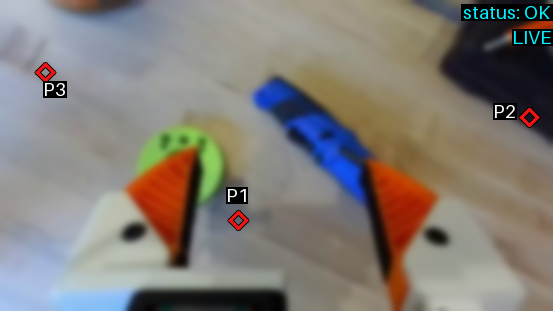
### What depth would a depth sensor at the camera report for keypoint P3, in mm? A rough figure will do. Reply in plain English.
363 millimetres from the camera.

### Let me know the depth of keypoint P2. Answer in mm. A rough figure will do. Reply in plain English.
Approximately 378 millimetres.

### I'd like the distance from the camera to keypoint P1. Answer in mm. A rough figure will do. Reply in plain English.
I'd say 348 millimetres.

